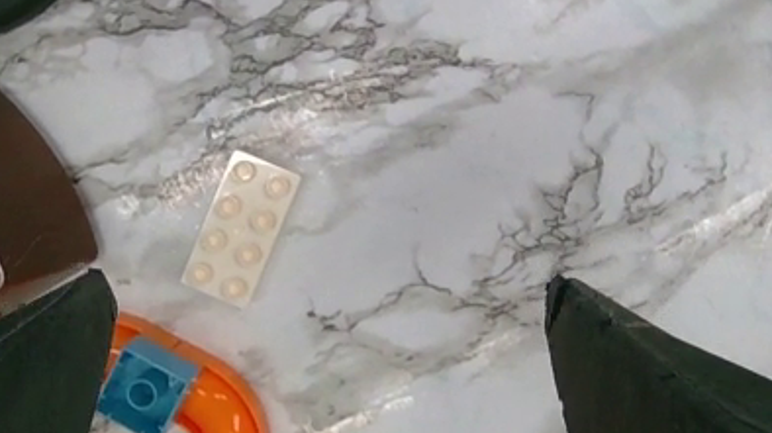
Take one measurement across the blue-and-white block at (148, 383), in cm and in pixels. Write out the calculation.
True size: about 3.5 cm
Opposite edges: (126, 426), (165, 352)
Size in pixels = sqrt((165 - 126)^2 + (426 - 352)^2) = 84 px
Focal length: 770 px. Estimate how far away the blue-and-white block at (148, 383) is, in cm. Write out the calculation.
Distance = focal length * true size / size in pixels = 770 * 3.5 / 84 = 32.1 cm
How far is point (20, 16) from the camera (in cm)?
33.5
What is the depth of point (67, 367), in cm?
12.7
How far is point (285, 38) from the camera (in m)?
0.341
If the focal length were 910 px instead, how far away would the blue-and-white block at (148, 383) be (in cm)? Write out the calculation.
Distance = focal length * true size / size in pixels = 910 * 3.5 / 84 = 37.9 cm
